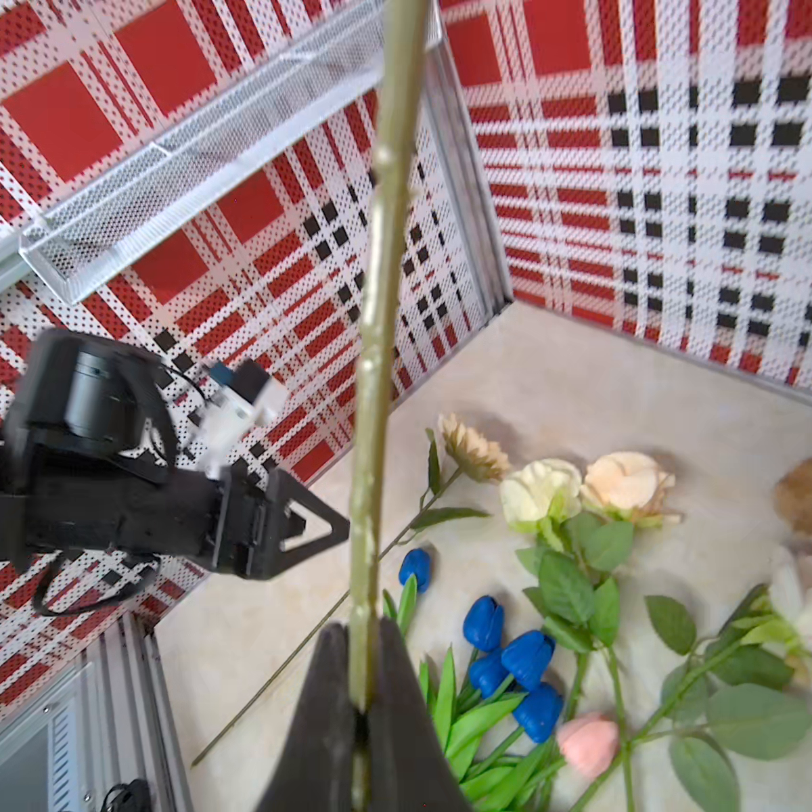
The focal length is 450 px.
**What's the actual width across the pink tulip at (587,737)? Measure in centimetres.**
4.4 cm.

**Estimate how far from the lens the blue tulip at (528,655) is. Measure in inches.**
14.6 in.

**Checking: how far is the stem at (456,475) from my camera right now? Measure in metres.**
0.569 m.

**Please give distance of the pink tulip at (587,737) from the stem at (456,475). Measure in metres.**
0.277 m.

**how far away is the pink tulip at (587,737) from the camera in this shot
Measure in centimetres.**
33.8 cm.

